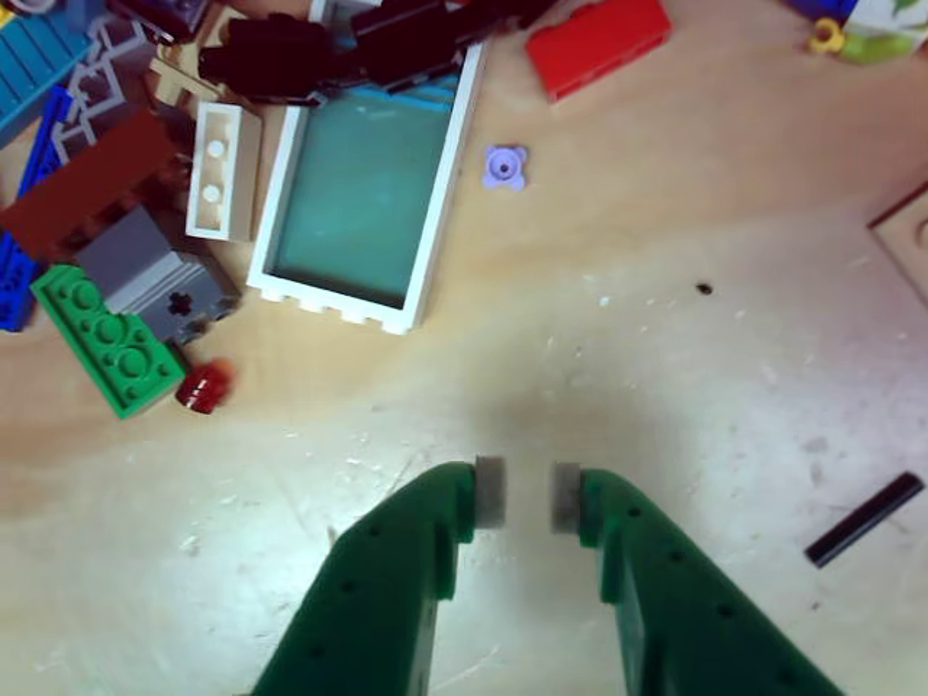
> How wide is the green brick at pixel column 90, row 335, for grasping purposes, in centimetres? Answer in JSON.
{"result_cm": 2.5}
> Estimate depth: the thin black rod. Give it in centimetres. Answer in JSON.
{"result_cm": 15.1}
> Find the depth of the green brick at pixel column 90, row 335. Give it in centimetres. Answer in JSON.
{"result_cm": 16.7}
